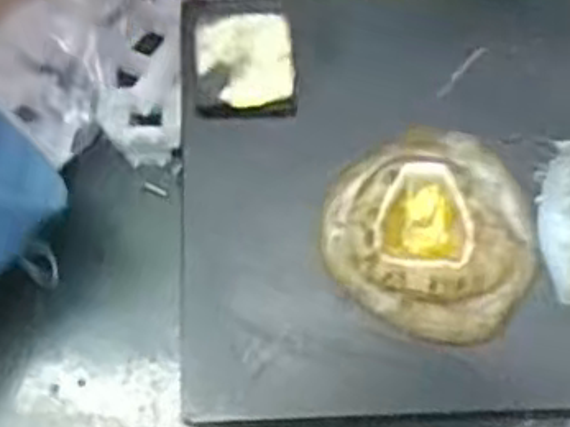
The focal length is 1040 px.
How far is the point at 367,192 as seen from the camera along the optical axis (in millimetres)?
204

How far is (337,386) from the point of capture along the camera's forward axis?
0.679ft

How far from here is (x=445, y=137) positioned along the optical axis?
8.28 inches

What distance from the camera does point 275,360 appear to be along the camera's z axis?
20.8 cm

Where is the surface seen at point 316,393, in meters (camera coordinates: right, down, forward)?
(0.006, 0.036, 0.207)

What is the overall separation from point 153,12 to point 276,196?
2.31 inches

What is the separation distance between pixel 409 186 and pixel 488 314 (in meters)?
0.029

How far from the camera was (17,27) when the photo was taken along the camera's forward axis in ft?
0.769

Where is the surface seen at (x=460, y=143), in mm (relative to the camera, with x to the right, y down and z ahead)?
(36, -14, 211)

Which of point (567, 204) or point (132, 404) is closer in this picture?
point (567, 204)

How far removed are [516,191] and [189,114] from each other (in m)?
0.070

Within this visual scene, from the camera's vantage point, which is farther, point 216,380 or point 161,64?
point 161,64

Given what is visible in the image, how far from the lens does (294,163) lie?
0.218 m

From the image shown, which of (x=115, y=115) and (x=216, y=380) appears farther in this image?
(x=115, y=115)

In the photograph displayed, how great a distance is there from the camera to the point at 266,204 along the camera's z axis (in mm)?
216

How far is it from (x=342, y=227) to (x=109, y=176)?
62 mm

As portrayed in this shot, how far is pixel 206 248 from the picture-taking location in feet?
0.708

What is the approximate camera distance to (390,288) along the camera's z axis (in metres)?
0.201

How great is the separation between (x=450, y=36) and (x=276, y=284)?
0.065 m

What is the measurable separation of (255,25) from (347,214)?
1.75 inches

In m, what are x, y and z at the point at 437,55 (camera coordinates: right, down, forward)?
(0.033, -0.034, 0.220)
